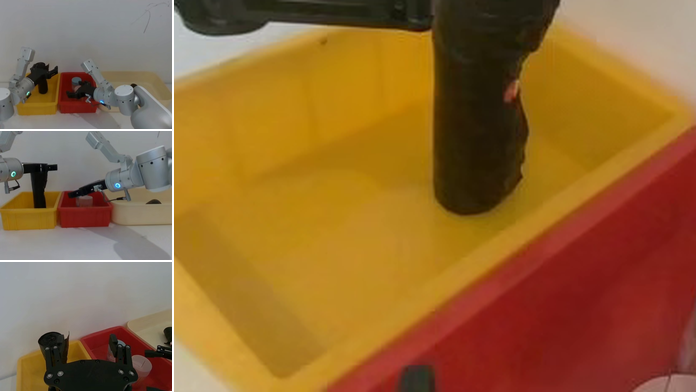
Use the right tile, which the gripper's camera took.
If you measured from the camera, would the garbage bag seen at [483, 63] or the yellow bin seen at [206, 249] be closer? garbage bag
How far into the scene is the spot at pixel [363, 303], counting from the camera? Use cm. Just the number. 32.3
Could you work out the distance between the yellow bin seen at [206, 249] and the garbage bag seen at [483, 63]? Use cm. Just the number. 16.8
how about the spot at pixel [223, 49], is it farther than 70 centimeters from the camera no
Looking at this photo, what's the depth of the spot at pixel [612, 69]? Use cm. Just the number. 35.1
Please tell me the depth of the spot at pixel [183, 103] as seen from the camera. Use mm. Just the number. 330
